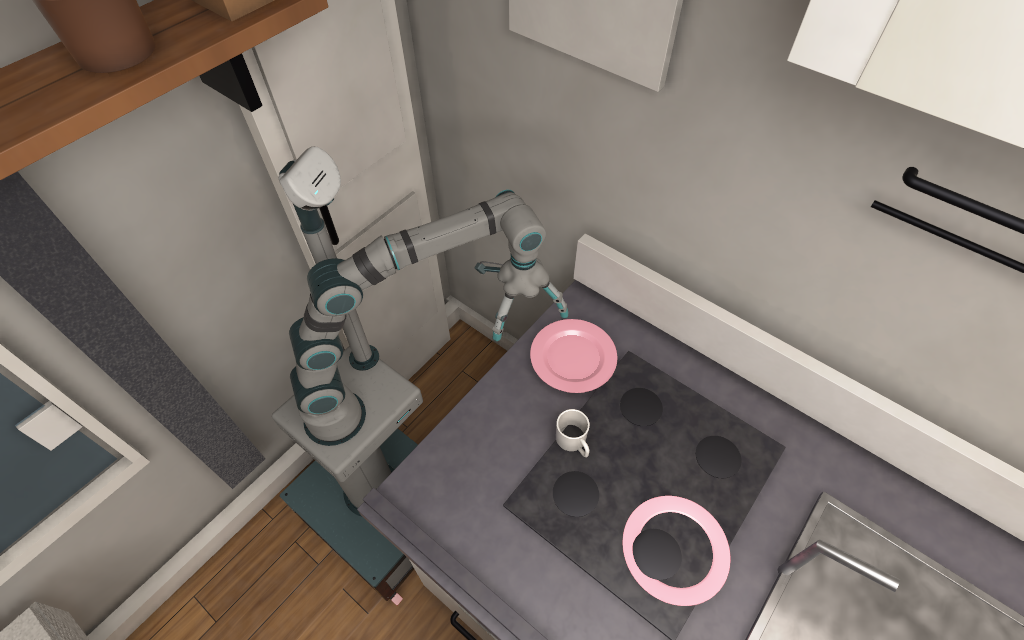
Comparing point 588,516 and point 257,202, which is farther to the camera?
point 257,202

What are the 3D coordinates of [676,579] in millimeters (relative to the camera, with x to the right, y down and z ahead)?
(392, 618, 1428)

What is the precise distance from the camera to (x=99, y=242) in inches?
56.66

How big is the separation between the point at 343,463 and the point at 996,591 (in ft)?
5.351

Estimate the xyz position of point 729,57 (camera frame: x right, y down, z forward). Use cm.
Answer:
(46.5, -56.1, 128.2)

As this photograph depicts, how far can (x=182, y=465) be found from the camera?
2067mm

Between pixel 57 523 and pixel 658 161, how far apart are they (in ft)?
6.437

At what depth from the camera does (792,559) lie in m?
1.373

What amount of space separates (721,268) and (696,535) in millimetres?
723

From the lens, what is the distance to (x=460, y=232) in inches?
50.93

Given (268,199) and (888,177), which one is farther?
(268,199)

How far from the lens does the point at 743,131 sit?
4.509 feet

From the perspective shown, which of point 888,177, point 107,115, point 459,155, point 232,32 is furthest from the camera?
point 459,155

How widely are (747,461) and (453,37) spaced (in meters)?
1.465

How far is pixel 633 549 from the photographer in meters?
1.465

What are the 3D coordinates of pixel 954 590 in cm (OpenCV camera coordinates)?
(103.8, 63.4, 140.7)

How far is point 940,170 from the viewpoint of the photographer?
1161 mm

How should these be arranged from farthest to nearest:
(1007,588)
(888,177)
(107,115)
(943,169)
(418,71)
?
(418,71) → (1007,588) → (888,177) → (943,169) → (107,115)

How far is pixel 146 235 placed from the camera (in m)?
1.526

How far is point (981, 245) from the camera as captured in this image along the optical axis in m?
1.139

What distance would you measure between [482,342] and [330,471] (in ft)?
4.529

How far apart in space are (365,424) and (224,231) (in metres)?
0.682

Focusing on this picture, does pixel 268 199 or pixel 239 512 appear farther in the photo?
pixel 239 512
